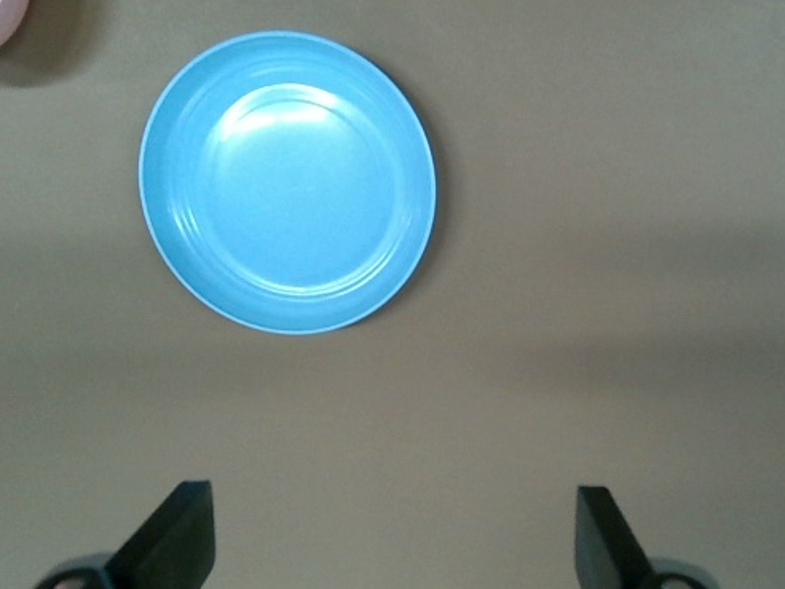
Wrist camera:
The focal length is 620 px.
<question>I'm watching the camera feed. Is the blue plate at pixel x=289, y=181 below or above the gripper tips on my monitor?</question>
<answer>The blue plate at pixel x=289, y=181 appears above the gripper tips in the photo.</answer>
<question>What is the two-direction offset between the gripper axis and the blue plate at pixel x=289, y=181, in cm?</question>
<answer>Go 9.1 cm to the left and 9.4 cm up.</answer>
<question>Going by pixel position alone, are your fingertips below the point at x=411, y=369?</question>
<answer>Yes.</answer>
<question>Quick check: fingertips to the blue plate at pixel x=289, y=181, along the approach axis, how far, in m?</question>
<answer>Roughly 0.277 m.</answer>
